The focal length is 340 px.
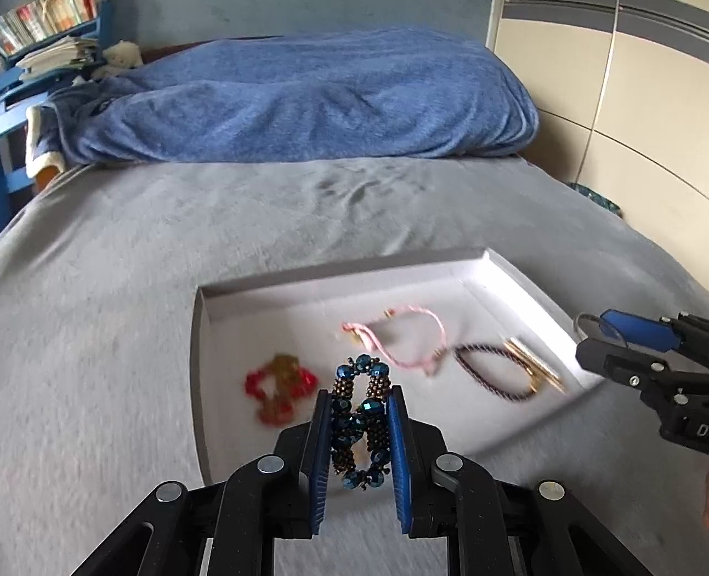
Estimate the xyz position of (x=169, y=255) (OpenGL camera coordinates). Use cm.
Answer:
(-21.3, 4.1, -34.9)

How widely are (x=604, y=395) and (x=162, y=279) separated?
1.459ft

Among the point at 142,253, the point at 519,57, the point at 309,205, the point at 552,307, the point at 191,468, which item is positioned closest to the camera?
the point at 191,468

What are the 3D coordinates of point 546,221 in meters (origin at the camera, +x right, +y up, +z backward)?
(0.351, 0.129, -0.541)

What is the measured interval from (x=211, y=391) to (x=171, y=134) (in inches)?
27.50

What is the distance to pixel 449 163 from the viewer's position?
77.5 cm

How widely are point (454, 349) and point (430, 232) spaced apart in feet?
0.703

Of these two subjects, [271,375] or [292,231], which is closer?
[271,375]

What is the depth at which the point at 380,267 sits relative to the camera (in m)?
0.310

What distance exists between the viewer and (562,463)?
0.591 ft

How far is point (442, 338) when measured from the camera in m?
0.272

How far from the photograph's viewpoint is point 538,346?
276mm

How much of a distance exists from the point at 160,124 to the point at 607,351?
87.1 centimetres

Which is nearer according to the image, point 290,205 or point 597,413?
point 597,413

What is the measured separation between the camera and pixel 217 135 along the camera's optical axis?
0.676 meters

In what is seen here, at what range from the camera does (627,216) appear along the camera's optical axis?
101.4 centimetres

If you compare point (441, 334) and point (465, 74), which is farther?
point (465, 74)

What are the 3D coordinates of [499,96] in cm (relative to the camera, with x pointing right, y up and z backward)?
(38.8, 53.5, -75.7)

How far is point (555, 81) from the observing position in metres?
1.171

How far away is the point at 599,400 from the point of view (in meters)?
0.224

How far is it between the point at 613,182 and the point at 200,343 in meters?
1.517

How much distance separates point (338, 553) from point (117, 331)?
0.256m

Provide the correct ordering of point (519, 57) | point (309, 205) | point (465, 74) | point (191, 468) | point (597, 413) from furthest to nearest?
point (519, 57) → point (465, 74) → point (309, 205) → point (597, 413) → point (191, 468)
